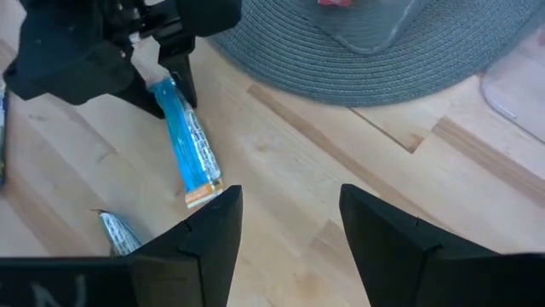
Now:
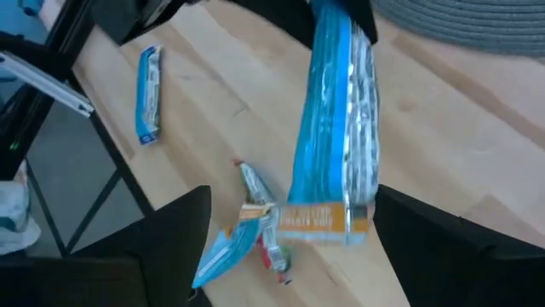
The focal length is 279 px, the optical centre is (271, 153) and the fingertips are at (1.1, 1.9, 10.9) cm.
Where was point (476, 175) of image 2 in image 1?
[319, 204]
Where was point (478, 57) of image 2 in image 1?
[313, 106]
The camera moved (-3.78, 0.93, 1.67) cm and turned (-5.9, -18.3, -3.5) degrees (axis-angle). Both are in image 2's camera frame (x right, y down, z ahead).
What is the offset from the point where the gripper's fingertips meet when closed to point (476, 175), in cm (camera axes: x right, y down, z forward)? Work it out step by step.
Same point in image 1: (319, 204)
Lens distortion: small
Without the rotation = (319, 204) rotated by (5.9, 18.3, 3.5) degrees = (415, 185)
Parallax in x = 415 − 476 = -61 px
Pixels from centre = 415 − 271 = 144 px
Depth = (focal length × move right − pixels from centre × move ahead) ÷ parallax = (279 × (-3.78) − 144 × 1.67) ÷ (-61) = (-1054.62 − 240.48) ÷ (-61) = -1295.1 ÷ (-61) = 21.2 cm
Right of the camera ≈ 15.8 cm
Down from the camera ≈ 1.7 cm
From the fingertips = (right, down, depth) − fingertips = (15.8, 1.7, 21.2) − (1.1, 1.9, 10.9) = (14.7, -0.2, 10.3) cm
Between the fingers? no
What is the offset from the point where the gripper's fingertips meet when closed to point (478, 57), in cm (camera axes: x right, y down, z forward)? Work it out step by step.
Same point in image 1: (313, 106)
Lens distortion: small
Without the rotation = (313, 106) rotated by (5.9, 18.3, 3.5) degrees = (419, 75)
Parallax in x = 419 − 478 = -59 px
Pixels from centre = 419 − 271 = 148 px
Depth = (focal length × move right − pixels from centre × move ahead) ÷ parallax = (279 × (-3.78) − 148 × 1.67) ÷ (-59) = (-1054.62 − 247.16) ÷ (-59) = -1301.78 ÷ (-59) = 22.1 cm
Right of the camera ≈ 16.6 cm
Down from the camera ≈ -7.6 cm
From the fingertips = (right, down, depth) − fingertips = (16.6, -7.6, 22.1) − (1.1, 1.9, 10.9) = (15.5, -9.5, 11.2) cm
Between the fingers? no
